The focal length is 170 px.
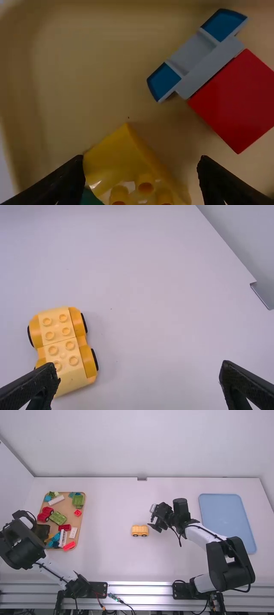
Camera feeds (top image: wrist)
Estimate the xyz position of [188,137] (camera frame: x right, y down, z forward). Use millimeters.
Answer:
(29, 20, 102)

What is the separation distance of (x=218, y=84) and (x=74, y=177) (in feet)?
0.255

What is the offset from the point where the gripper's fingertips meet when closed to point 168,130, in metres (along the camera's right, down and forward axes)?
(0.016, -0.019, 0.004)

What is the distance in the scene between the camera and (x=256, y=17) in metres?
0.085

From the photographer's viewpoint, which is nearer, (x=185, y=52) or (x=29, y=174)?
(x=185, y=52)

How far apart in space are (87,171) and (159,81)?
58 mm

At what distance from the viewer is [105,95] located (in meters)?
0.090

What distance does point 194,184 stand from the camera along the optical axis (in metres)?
0.112

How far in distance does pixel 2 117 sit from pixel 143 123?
7.4 centimetres

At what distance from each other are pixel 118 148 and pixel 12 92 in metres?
0.062

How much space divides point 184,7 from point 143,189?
0.301 feet

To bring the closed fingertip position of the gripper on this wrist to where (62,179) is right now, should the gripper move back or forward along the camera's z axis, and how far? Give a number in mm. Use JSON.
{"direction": "back", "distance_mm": 27}

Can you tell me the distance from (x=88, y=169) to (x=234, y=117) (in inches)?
2.91

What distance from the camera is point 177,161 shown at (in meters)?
0.106

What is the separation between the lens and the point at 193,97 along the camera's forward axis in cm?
7.2

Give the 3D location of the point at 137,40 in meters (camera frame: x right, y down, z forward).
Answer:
(-0.002, -0.032, 0.084)

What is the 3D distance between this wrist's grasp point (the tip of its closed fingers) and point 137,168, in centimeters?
1.4

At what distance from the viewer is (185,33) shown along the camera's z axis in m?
0.085

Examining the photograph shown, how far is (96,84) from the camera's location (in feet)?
0.290

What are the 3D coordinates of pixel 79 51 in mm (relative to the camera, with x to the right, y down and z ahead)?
(-31, -27, 83)

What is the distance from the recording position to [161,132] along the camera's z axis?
0.325 feet

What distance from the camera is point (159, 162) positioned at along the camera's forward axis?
9.9cm

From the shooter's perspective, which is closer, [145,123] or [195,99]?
[195,99]

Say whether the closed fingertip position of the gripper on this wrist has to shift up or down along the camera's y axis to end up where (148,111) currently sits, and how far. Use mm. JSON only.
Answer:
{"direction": "up", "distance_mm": 30}

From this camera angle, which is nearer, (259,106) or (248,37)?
(259,106)
